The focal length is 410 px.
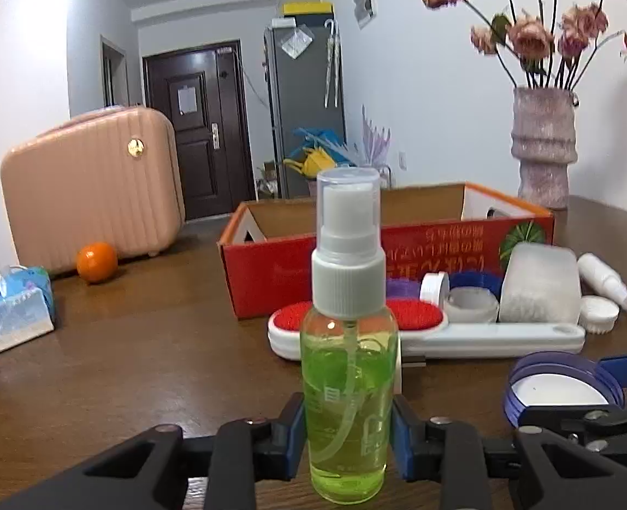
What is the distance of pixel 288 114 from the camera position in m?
3.07

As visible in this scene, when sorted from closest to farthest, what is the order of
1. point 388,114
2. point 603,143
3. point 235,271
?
point 235,271, point 603,143, point 388,114

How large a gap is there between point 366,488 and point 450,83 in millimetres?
1601

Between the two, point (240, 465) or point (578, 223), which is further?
point (578, 223)

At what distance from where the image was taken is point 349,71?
9.153ft

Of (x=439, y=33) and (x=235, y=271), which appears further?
(x=439, y=33)

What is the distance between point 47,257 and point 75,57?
2669mm

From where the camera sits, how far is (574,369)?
0.19 meters

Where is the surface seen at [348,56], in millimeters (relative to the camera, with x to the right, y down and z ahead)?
(226, -1454, 2727)

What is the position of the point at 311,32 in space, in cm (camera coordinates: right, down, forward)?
(-5.4, -176.6, 289.6)

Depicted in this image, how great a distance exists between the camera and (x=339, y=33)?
281.4 centimetres

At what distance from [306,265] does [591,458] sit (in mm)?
297

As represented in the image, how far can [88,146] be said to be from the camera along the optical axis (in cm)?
54.8

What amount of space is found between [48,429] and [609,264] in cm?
59.3

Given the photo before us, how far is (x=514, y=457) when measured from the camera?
0.08 metres

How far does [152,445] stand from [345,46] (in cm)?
311.0

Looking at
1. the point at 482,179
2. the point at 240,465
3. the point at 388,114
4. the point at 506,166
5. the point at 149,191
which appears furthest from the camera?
the point at 388,114

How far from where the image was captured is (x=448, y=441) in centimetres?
8.8

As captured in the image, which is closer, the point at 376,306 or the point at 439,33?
the point at 376,306

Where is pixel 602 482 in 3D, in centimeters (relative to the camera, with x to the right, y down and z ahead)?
(5.4, 4.2, 5.4)

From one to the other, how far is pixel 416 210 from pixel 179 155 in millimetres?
4528

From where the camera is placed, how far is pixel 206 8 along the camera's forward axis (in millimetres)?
4012

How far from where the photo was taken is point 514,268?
300mm
